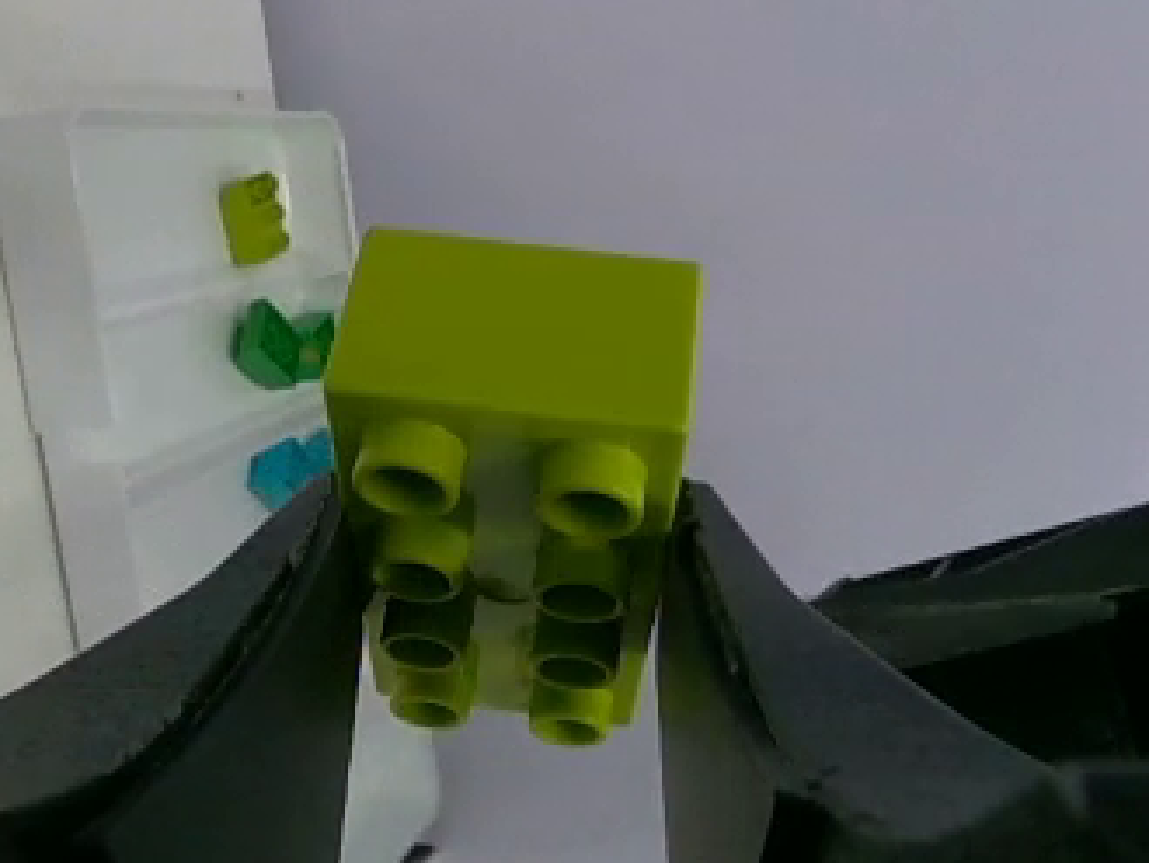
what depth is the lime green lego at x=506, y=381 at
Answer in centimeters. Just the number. 11.6
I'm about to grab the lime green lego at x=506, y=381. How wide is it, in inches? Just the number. 1.2
